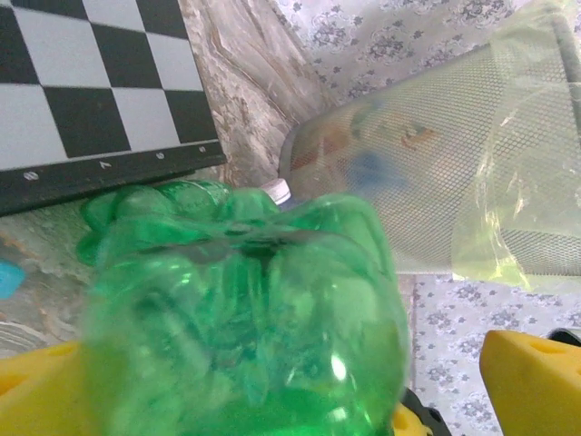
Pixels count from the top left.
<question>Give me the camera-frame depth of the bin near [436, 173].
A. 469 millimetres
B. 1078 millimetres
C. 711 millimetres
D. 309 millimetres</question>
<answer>D</answer>
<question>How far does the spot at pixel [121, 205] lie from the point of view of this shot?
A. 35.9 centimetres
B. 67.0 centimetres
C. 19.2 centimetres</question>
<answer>C</answer>
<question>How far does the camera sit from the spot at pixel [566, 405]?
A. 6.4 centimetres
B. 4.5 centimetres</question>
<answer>A</answer>
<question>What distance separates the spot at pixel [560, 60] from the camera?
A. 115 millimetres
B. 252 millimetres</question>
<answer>B</answer>
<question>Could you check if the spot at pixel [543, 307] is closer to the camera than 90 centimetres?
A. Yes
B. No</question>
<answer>A</answer>
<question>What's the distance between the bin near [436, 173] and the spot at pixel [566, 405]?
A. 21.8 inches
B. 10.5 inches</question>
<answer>B</answer>
